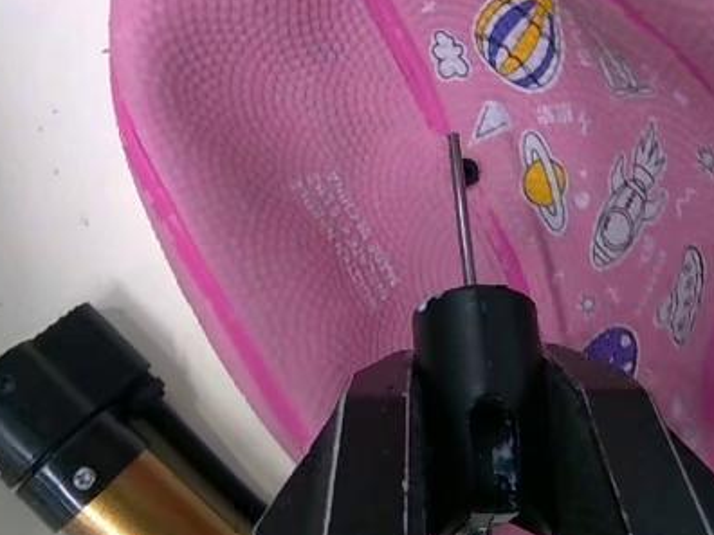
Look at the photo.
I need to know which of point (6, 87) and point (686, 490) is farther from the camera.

point (6, 87)

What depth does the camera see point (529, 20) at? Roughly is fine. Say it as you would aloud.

fourteen centimetres

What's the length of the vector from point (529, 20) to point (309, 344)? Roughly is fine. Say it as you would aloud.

eight centimetres

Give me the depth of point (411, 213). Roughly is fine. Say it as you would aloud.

fifteen centimetres

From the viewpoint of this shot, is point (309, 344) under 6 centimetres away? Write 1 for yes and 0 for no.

0

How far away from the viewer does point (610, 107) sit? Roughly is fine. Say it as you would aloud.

thirteen centimetres

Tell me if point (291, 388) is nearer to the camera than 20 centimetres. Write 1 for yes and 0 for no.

1

